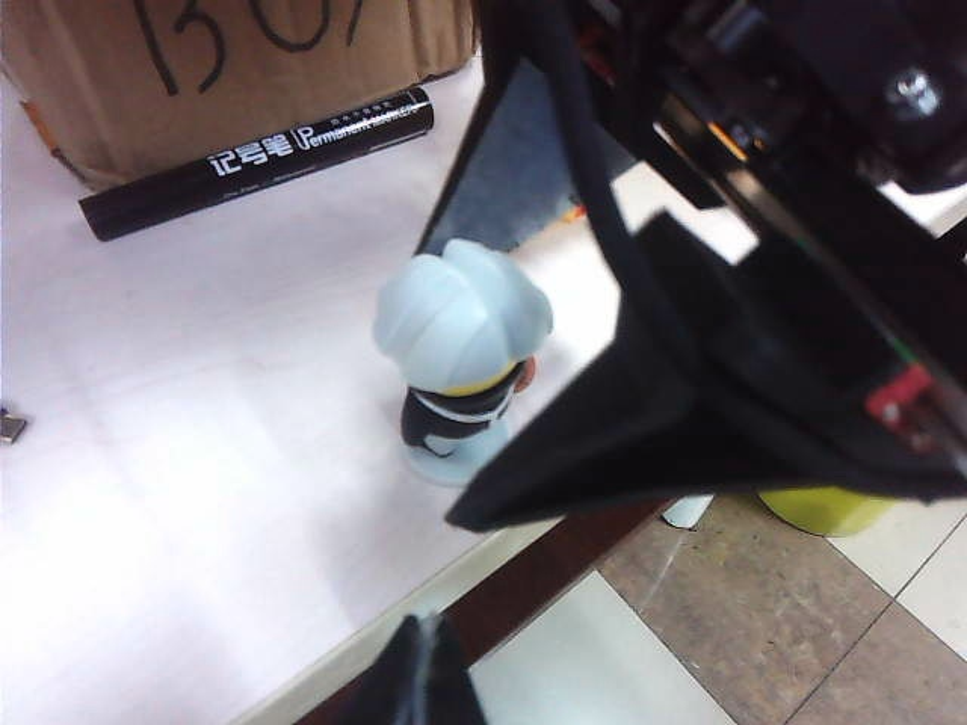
how far do I still have to push forward to be even with the doll @ x=461, y=325
Reply in plain English.
Answer: Roughly 6.6cm ahead of the tips.
Approach-axis distance from fingertips to the black marker pen @ x=256, y=159, please. Reply in plain English.
Answer: 19.7cm or so.
Which way must you shift to be aligned with the black marker pen @ x=256, y=159: left or right? Reply in plain English.
Answer: For the black marker pen @ x=256, y=159, it's left.
How should the TCP move vertically in its camera image, up or down, to point straight at the black marker pen @ x=256, y=159? Reply in plain English.
Answer: Go up to aim at the black marker pen @ x=256, y=159.
to point at the doll @ x=461, y=325 how must the gripper move in left right and up down
Reply in plain English.
Answer: Needs 0.1cm to the right and 1.6cm up to point at the doll @ x=461, y=325.
